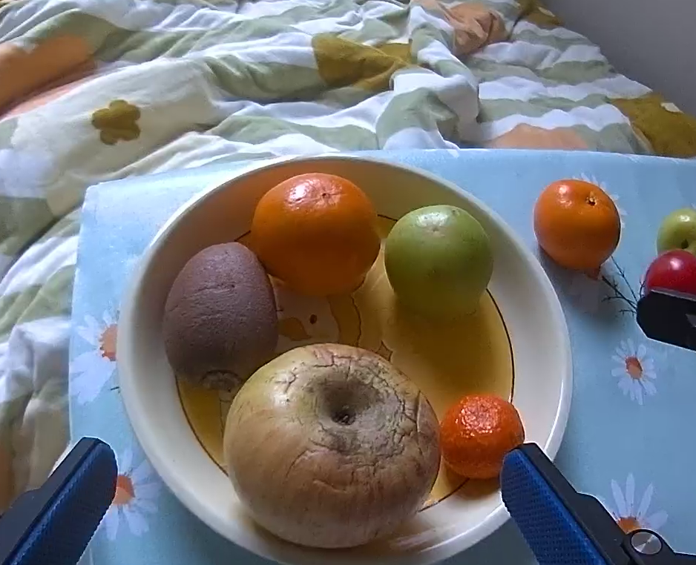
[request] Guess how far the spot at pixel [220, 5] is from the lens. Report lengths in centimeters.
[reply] 76.9 centimeters
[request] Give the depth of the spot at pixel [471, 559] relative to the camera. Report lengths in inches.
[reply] 6.7 inches
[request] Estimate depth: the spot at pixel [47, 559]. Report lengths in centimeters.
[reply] 6.2 centimeters
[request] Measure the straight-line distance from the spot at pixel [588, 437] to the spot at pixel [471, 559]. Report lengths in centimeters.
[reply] 9.2 centimeters
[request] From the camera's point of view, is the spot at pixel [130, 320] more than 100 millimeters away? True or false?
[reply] True
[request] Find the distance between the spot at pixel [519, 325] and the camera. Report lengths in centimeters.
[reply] 22.0 centimeters
